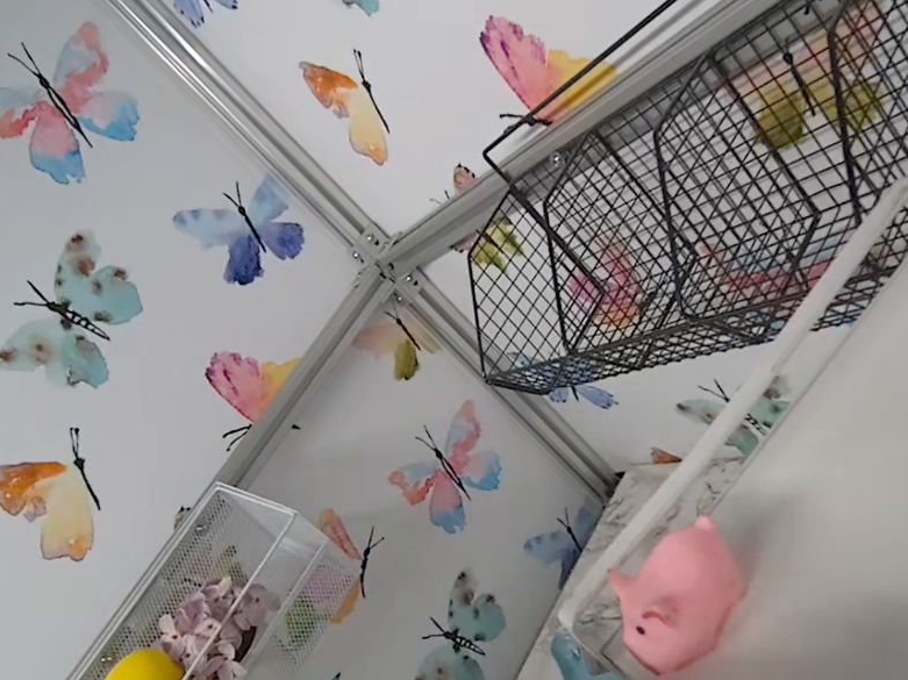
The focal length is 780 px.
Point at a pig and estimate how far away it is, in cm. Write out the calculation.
Position in the image: (679, 600)
Opposite edges: (623, 629), (737, 567)
Size in pixels = sqrt((737 - 623)^2 + (629 - 567)^2) = 130 px
True size ≈ 4.1 cm
Depth = focal length * true size / size in pixels = 780 * 4.1 / 130 = 24.6 cm
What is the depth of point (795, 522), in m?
0.261
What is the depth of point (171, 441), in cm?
82.3
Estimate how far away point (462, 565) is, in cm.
97.0
